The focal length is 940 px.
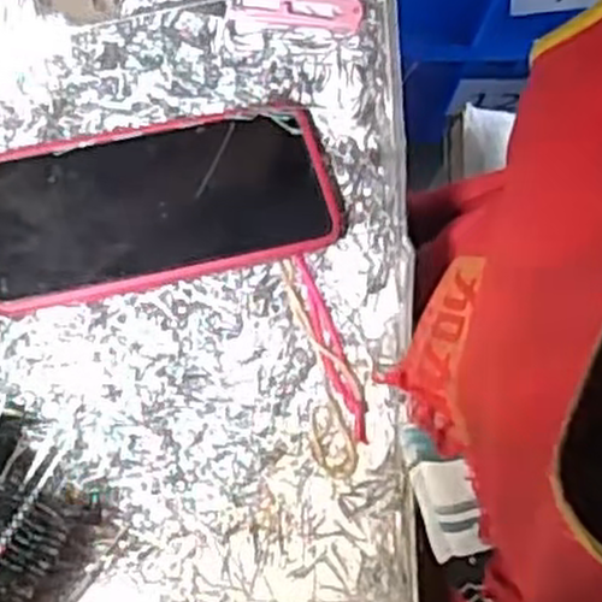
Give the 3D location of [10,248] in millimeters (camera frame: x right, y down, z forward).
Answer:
(-127, -23, 408)

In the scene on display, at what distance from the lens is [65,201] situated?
0.420 m

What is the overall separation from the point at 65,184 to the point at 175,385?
0.103m

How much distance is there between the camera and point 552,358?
30.6cm

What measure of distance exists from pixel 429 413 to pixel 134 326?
13.6cm

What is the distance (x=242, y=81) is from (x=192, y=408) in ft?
0.540

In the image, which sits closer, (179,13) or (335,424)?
(335,424)

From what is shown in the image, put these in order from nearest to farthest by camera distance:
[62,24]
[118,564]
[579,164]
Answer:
[579,164], [118,564], [62,24]

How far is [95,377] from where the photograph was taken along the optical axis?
0.411m

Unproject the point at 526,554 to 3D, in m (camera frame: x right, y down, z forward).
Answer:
(0.073, 0.082, 0.314)

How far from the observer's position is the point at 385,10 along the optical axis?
479mm

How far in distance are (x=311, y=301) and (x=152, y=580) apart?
139 millimetres

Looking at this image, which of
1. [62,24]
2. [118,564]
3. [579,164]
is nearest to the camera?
[579,164]

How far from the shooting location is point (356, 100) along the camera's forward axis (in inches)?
18.42

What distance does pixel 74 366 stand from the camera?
40.9 centimetres

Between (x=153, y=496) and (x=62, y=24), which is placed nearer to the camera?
(x=153, y=496)

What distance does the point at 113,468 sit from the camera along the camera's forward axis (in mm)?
411

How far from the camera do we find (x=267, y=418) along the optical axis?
42.5 cm

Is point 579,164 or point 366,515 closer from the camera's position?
point 579,164

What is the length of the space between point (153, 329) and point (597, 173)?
0.208 meters

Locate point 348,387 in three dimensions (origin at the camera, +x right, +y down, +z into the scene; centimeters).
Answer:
(2.1, 3.8, 42.9)

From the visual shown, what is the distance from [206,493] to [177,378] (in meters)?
0.051

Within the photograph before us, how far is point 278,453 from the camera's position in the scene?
0.421 m
